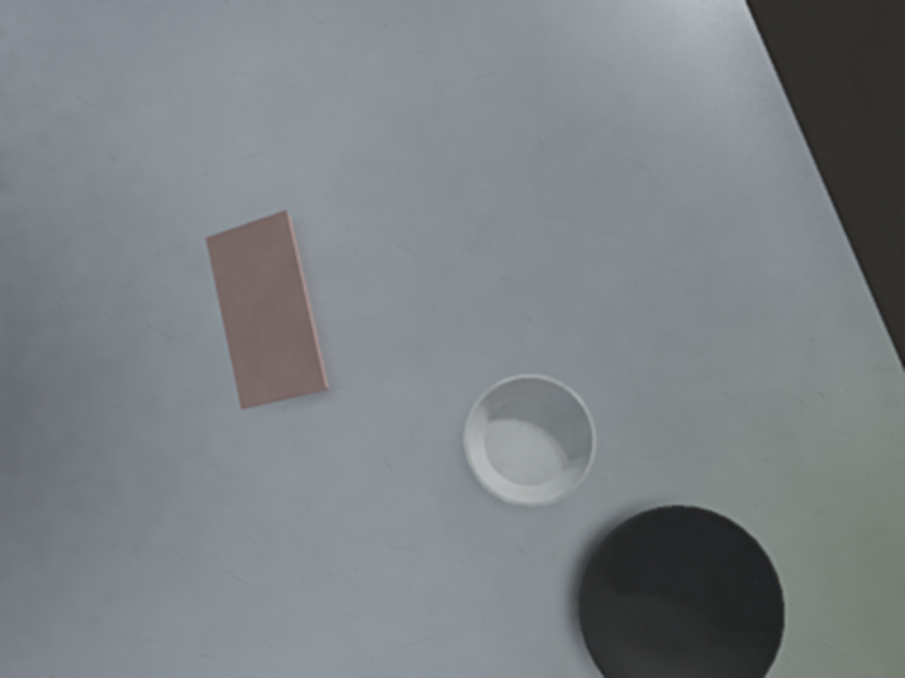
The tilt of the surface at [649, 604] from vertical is 90 deg.
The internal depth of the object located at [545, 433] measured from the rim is 1.9 centimetres.
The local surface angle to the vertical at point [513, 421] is 90 deg.
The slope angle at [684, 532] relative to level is 41 deg.
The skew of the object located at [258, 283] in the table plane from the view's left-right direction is 77 deg.
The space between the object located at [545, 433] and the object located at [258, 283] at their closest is 11.2 centimetres.
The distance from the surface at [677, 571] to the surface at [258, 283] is 39.8 centimetres.
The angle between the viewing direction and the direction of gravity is 9 deg.
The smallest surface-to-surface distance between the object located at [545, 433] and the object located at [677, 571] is 4.3 centimetres.
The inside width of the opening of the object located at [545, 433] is 9.6 centimetres.
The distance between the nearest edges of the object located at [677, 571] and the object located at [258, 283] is 24.0 centimetres.
